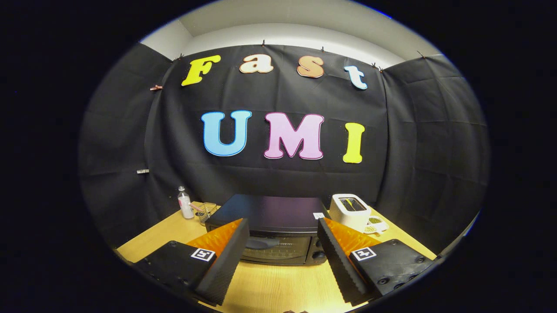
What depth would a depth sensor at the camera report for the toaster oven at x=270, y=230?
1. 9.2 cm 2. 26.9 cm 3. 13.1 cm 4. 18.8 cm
2
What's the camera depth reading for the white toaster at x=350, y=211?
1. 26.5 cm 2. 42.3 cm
2
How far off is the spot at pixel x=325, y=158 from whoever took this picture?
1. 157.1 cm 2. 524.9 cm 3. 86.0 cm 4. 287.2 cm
3
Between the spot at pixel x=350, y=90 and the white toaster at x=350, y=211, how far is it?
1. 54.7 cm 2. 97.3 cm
2
